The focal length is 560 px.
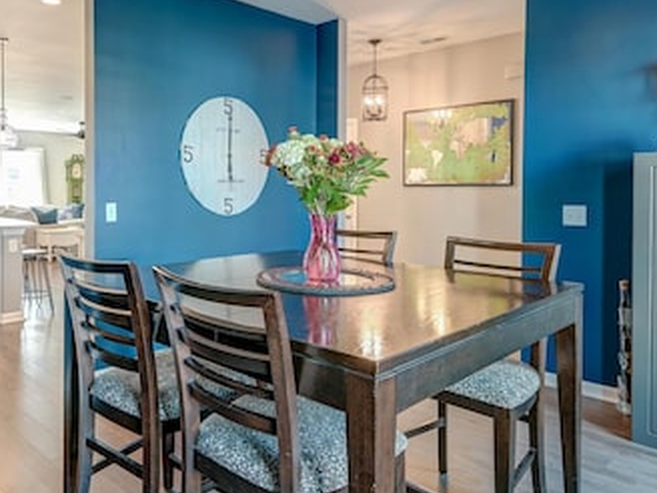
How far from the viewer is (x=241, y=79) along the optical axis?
13.5 ft

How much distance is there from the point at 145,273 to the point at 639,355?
7.91 feet

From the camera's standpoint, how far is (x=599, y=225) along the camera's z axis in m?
3.58

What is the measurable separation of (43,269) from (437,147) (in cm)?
536

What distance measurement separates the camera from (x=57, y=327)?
14.6ft

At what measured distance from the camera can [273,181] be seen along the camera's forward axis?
4503mm

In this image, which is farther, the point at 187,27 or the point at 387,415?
the point at 187,27

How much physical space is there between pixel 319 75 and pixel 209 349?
3.87 metres

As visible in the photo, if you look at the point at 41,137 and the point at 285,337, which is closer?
the point at 285,337

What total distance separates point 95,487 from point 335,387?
1.53 meters

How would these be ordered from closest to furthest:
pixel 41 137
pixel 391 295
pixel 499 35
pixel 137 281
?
pixel 137 281 < pixel 391 295 < pixel 499 35 < pixel 41 137

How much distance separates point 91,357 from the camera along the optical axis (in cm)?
176

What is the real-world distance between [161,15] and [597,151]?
2.80 metres

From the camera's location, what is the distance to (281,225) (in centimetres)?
465

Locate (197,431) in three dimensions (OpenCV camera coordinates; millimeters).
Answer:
(-359, 488, 1488)

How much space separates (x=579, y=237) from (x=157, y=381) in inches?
111

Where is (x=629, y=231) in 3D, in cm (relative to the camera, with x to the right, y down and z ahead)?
(161, -11, 350)

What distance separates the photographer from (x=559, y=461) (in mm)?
2837

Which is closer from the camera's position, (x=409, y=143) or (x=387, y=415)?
(x=387, y=415)

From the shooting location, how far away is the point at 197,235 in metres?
3.91

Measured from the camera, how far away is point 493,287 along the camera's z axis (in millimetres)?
2100

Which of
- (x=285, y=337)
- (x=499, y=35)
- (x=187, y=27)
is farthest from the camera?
(x=499, y=35)

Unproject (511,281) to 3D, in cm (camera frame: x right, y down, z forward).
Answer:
(63, 11, 221)
